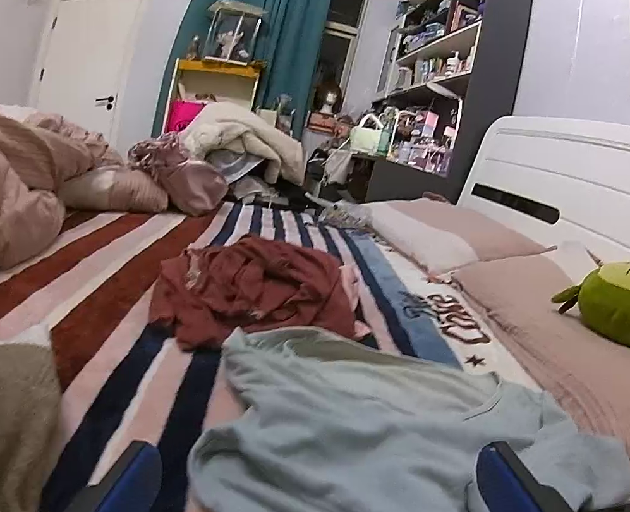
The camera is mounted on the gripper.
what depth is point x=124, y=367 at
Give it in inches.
13.8 inches
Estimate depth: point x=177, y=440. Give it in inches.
10.7 inches
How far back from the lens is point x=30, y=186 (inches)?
23.8 inches
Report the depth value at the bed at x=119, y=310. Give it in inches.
18.3 inches
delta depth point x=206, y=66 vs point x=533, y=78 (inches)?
45.1 inches
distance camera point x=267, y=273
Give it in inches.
21.1 inches
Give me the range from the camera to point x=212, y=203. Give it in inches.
44.7 inches
